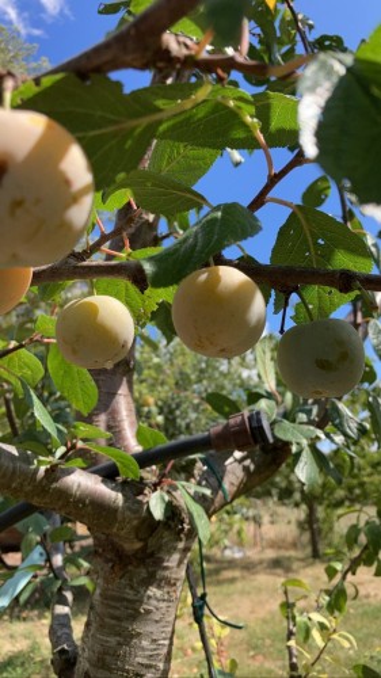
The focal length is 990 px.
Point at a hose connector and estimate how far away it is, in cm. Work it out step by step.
Pixel: (242, 431)
Edge pixels: (210, 438), (269, 426)
Size in pixels = sqrt((269 - 210)^2 + (438 - 426)^2) = 60 px
Real size: about 3.9 cm
Depth = focal length * real size / size in pixels = 990 * 3.9 / 60 = 64.3 cm
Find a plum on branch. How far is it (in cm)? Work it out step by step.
Pixel: (218, 312)
Edge pixels: (178, 288), (259, 335)
Size in pixels = sqrt((259 - 178)^2 + (335 - 288)^2) = 94 px
Real size: about 3.4 cm
Depth = focal length * real size / size in pixels = 990 * 3.4 / 94 = 35.8 cm
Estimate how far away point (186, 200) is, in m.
0.421
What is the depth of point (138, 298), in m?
0.516
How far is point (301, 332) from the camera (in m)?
0.411
